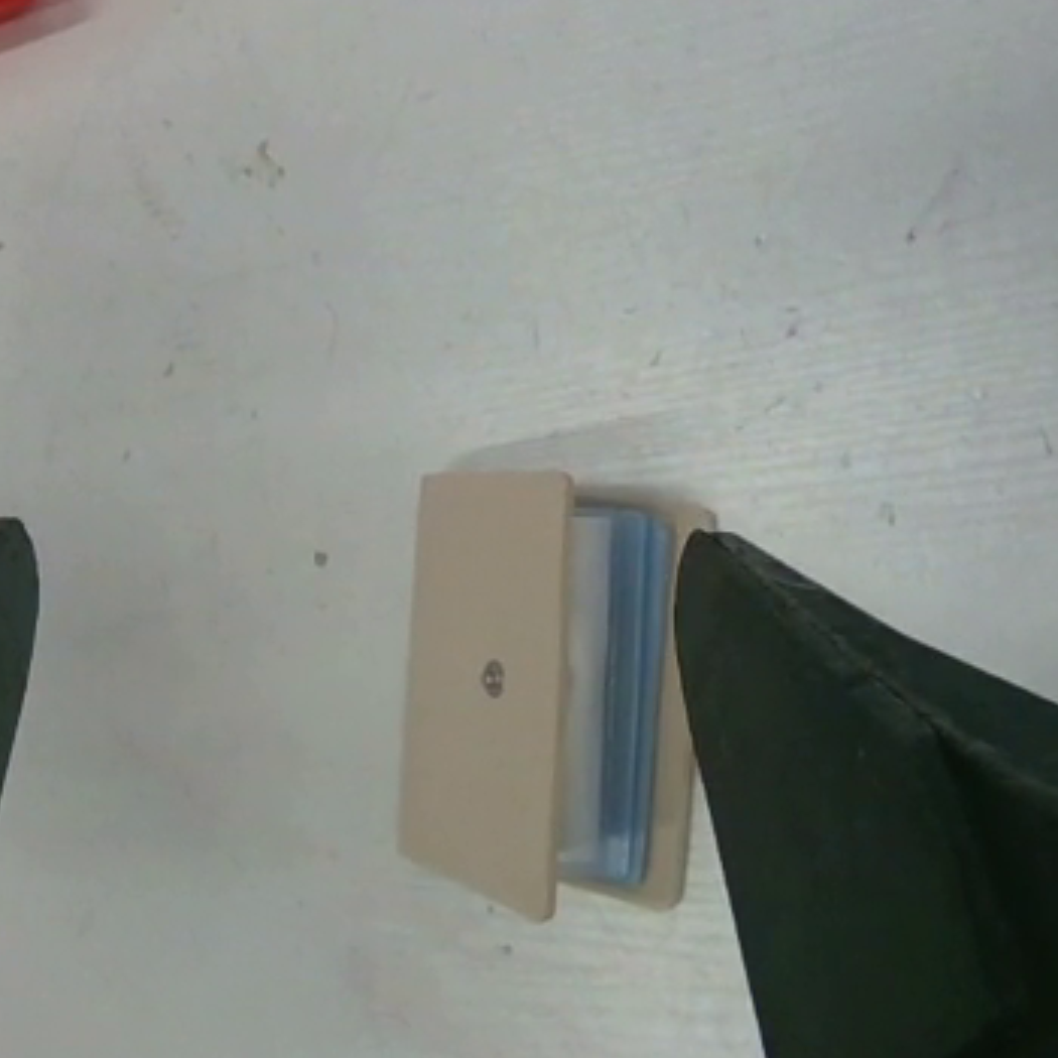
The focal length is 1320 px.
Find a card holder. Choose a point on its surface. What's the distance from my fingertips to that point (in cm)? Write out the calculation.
Where the fingertips would meet: pixel (350, 552), depth ≈ 14.9 cm
Card holder: pixel (551, 772), depth ≈ 30.1 cm
Ahead = object depth − fingertip depth = 30.1 − 14.9 = 15.2 cm
Right of the fingertips ≈ 4.3 cm
Down from the fingertips ≈ 6.9 cm
Total distance = √(ahead² + right² + down²) = √(15.2² + 4.3² + 6.9²) = 17.2 cm
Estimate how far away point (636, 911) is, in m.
0.343
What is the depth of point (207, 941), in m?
0.413
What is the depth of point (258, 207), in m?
0.426
